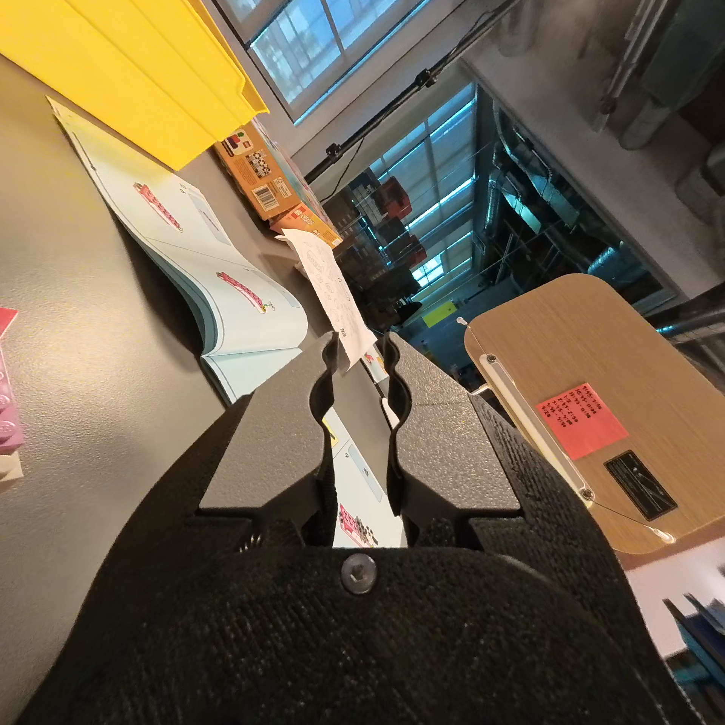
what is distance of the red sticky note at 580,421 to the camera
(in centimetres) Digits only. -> 39.3
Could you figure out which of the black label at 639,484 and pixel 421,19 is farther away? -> pixel 421,19
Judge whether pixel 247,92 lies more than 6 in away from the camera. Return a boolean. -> True
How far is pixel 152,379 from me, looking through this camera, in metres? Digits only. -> 0.144
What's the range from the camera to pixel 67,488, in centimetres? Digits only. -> 9.6
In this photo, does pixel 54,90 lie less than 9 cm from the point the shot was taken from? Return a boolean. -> False
